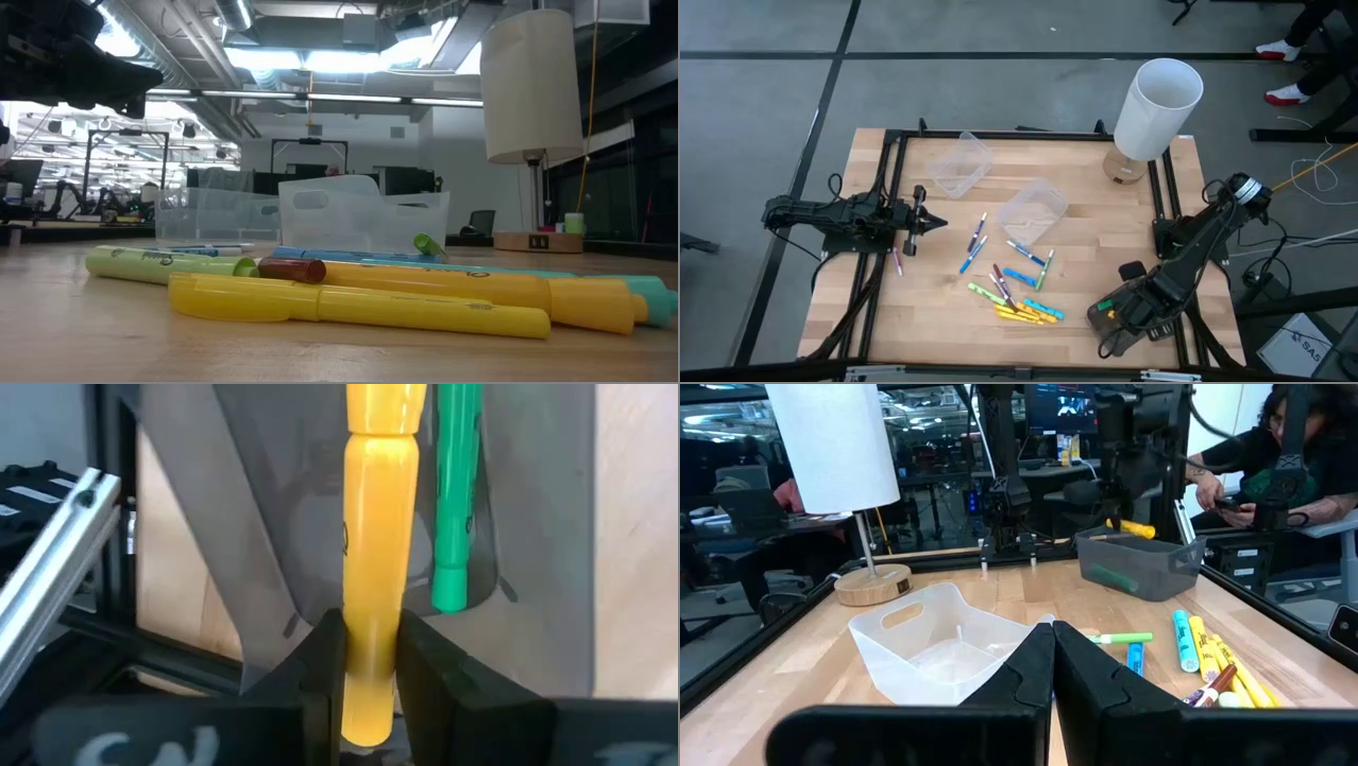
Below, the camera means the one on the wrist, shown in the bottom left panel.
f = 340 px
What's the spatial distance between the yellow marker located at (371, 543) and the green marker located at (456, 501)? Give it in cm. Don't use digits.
Nine centimetres
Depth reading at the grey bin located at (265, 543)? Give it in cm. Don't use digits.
Twenty centimetres
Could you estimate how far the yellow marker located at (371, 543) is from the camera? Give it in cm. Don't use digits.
Eight centimetres
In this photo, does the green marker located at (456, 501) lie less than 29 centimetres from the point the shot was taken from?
Yes
